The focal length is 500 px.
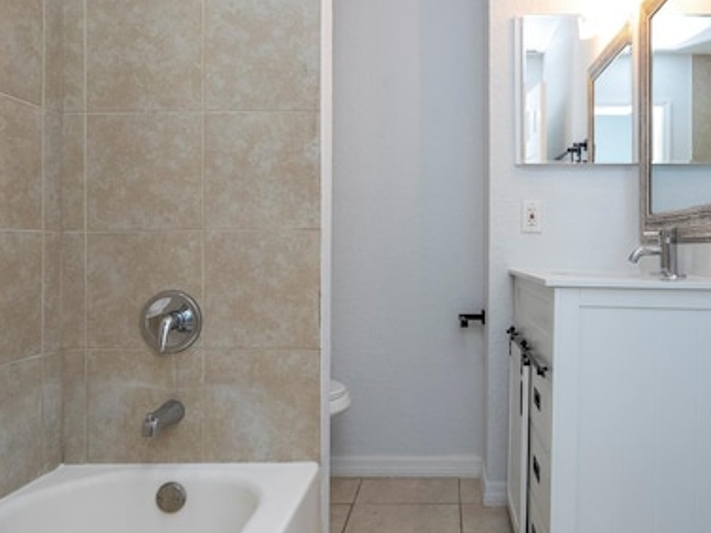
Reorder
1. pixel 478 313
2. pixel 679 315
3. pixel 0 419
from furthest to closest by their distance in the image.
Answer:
1. pixel 478 313
2. pixel 0 419
3. pixel 679 315

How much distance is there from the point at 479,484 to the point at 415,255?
104cm

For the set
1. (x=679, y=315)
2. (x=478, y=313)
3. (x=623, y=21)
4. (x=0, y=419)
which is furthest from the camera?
(x=478, y=313)

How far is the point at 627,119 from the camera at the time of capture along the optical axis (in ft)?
5.68

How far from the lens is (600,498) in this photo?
1.15 m

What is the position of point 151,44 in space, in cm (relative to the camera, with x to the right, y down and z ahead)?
(-56, -63, 148)

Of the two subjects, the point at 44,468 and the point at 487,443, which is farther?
the point at 487,443

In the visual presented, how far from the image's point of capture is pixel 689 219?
140 centimetres

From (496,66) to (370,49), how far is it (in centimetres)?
62

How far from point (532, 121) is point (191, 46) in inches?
48.3

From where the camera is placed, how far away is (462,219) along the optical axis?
7.20 ft

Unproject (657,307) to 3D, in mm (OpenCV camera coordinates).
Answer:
(742, 102, 1118)

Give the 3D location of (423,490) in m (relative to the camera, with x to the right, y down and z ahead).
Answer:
(0.31, 0.94, 2.11)

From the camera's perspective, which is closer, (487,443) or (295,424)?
(295,424)

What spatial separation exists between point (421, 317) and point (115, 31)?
1.53 m

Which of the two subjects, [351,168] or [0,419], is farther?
[351,168]

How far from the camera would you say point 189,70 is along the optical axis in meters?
1.47

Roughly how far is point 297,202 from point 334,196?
0.86m

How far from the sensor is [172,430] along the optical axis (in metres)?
1.53

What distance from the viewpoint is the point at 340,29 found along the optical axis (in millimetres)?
2248

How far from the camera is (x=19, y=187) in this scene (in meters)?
1.40

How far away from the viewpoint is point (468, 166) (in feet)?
7.16

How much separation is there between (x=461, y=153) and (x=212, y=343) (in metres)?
1.34
